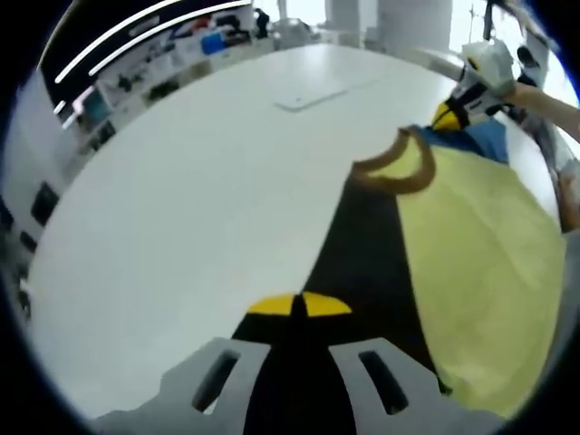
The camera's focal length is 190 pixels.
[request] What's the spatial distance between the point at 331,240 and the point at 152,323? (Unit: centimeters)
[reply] 17.9 centimeters.
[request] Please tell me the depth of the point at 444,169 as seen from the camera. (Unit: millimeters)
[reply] 177 millimeters.
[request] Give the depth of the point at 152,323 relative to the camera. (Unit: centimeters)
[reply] 11.4 centimeters.
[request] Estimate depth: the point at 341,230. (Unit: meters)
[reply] 0.151 meters.
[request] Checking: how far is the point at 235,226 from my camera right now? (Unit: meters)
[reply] 0.166 meters.
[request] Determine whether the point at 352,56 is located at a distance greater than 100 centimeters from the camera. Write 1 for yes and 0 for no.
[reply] 0
